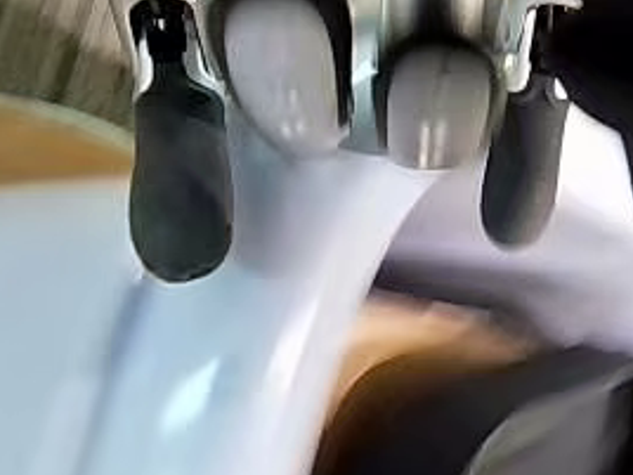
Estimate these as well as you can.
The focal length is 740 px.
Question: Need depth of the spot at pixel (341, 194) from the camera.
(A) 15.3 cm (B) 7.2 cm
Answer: (A) 15.3 cm

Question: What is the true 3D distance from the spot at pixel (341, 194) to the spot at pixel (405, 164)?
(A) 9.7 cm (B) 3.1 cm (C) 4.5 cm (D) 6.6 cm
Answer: (B) 3.1 cm

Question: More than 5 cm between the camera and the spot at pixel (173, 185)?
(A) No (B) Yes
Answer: (B) Yes

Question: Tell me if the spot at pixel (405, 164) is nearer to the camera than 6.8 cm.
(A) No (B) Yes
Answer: (A) No

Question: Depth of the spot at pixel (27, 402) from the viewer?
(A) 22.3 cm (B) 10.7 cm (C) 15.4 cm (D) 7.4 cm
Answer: (A) 22.3 cm

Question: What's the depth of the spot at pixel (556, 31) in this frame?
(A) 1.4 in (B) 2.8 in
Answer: (B) 2.8 in

